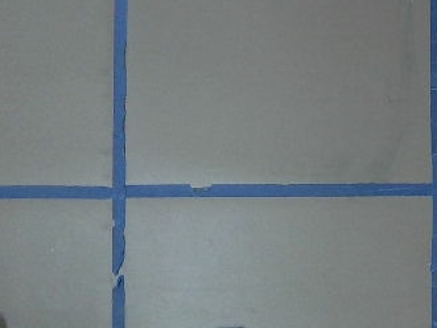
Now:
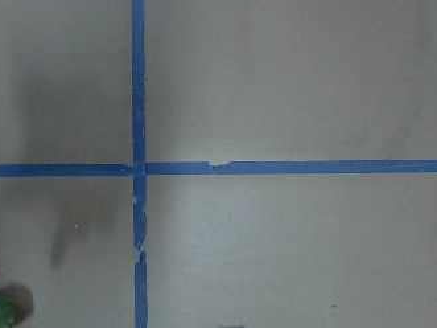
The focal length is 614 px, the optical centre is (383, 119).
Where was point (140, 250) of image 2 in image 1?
[118, 275]
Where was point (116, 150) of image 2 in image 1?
[95, 172]
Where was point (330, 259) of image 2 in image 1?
[313, 285]
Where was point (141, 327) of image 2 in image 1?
out of view
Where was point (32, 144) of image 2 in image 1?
[8, 166]
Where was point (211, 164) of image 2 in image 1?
[193, 187]
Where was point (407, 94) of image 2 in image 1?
[392, 117]
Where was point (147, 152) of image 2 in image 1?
[127, 175]
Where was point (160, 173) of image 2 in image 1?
[140, 196]
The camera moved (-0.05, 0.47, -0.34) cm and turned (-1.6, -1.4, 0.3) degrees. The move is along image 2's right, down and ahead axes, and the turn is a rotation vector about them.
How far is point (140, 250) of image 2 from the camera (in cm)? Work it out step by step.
Same point in image 1: (118, 275)
Lens distortion: small
With the camera's turn undone = (118, 275) rotated by (1.6, 1.4, -0.3) degrees = (138, 257)
Shift in y = 257 - 250 = 7 px, too small to triangulate
Estimated depth ≈ 47.7 cm
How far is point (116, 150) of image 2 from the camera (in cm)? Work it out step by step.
Same point in image 1: (95, 172)
Lens distortion: small
With the camera's turn undone = (95, 172) rotated by (1.6, 1.4, -0.3) degrees = (114, 156)
Shift in y = 156 - 150 = 6 px, too small to triangulate
Estimated depth ≈ 47.5 cm
